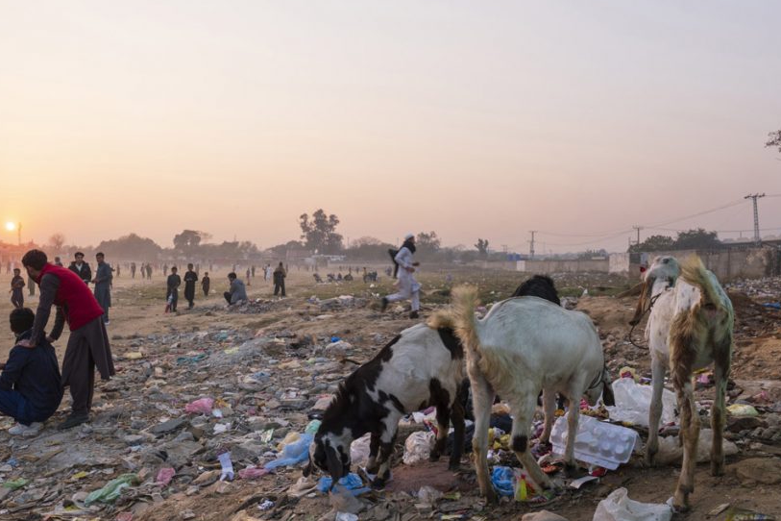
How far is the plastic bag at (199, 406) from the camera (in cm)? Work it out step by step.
Opposite edges: (185, 406), (213, 407)
Physical size ≈ 37.1 cm
Apparent size = √((213 - 185)² + (407 - 406)²) = 28 px
Focal length ≈ 560 px
Depth = focal length × physical size / apparent size = 560 × 37.1 / 28 = 742.0 cm
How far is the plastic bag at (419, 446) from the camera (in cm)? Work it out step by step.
Opposite edges: (418, 431), (417, 463)
Physical size ≈ 29.2 cm
Apparent size = √((418 - 417)² + (463 - 431)²) = 32 px
Depth = focal length × physical size / apparent size = 560 × 29.2 / 32 = 511.0 cm
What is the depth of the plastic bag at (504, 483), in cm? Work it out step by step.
Opposite edges: (502, 466), (502, 496)
Physical size ≈ 23.3 cm
Apparent size = 496 - 466 = 30 px
Depth = focal length × physical size / apparent size = 560 × 23.3 / 30 = 434.9 cm
